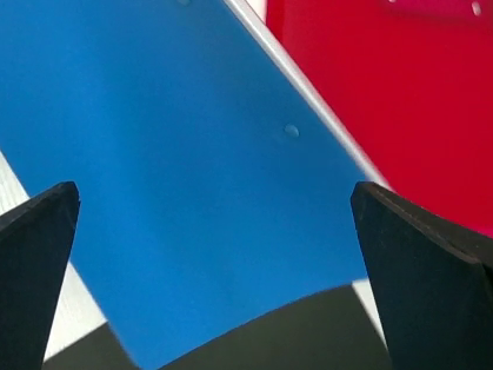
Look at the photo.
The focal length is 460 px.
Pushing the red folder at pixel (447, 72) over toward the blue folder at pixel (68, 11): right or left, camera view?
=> Left.
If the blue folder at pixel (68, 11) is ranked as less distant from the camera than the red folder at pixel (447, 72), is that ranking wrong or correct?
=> Correct.
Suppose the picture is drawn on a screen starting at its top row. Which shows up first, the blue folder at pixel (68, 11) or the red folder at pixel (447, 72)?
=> The blue folder.
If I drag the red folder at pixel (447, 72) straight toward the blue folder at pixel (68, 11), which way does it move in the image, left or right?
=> Left.
